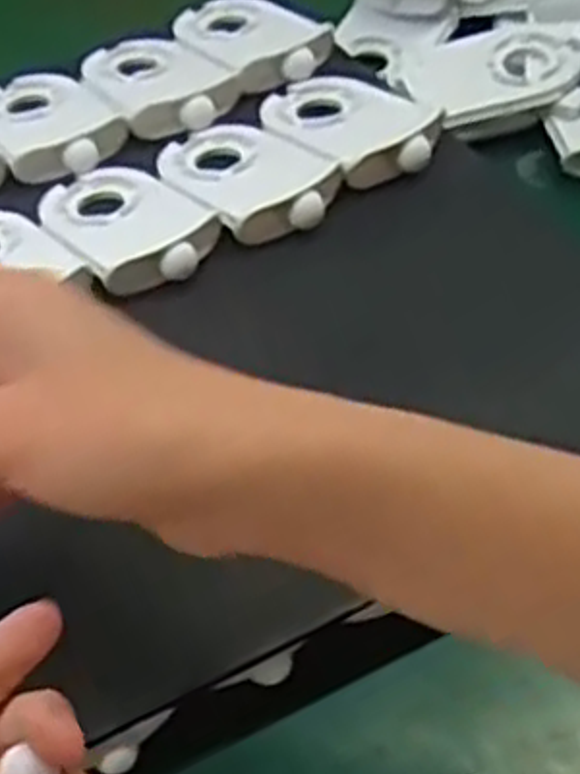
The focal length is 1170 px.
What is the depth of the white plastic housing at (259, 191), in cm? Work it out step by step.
Endpoints: (166, 146), (322, 220)
True size ≈ 7.5 cm
Apparent size = √((322 − 166)² + (220 − 146)²) = 173 px
Distance from the camera = focal length × true size ÷ apparent size = 1170 × 7.5 ÷ 173 = 50.7 cm
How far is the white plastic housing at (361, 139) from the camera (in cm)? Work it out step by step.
Endpoints: (265, 99), (429, 161)
True size ≈ 7.9 cm
Apparent size = √((429 − 265)² + (161 − 99)²) = 175 px
Distance from the camera = focal length × true size ÷ apparent size = 1170 × 7.9 ÷ 175 = 52.8 cm
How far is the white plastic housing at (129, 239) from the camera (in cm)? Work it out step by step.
Endpoints: (82, 174), (186, 279)
True size ≈ 6.3 cm
Apparent size = √((186 − 82)² + (279 − 174)²) = 148 px
Distance from the camera = focal length × true size ÷ apparent size = 1170 × 6.3 ÷ 148 = 49.8 cm
